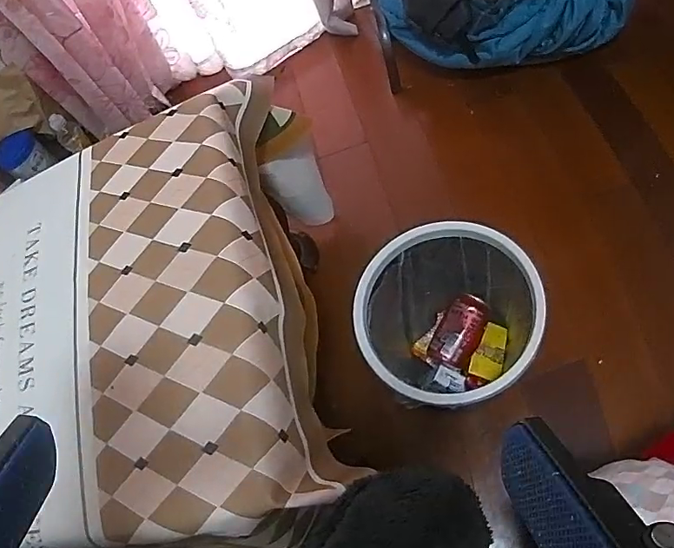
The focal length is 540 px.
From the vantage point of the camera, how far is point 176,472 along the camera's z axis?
1.592ft

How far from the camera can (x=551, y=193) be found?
982mm

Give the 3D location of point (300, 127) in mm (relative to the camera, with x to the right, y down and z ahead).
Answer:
(-57, -242, 860)

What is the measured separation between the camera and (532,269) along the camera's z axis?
651mm

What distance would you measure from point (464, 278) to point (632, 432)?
0.39m

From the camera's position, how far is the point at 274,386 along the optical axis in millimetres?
527

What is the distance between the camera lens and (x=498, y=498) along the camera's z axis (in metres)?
0.78

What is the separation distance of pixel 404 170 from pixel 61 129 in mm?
859

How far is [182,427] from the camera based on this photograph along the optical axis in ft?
1.66

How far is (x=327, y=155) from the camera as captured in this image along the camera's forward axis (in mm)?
1166

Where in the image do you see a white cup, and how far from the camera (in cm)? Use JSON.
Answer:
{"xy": [300, 191], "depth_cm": 97.5}

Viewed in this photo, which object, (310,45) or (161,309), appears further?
(310,45)

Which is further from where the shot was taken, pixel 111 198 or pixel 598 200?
pixel 598 200

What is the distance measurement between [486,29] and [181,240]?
2.585 feet

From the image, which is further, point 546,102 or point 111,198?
point 546,102

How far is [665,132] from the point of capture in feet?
3.15

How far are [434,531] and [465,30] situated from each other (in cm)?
94.8

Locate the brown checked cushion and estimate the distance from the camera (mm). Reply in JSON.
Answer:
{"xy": [143, 304], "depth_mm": 581}

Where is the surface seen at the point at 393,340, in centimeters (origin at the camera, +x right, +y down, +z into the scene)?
(8.4, 9.8, 79.2)
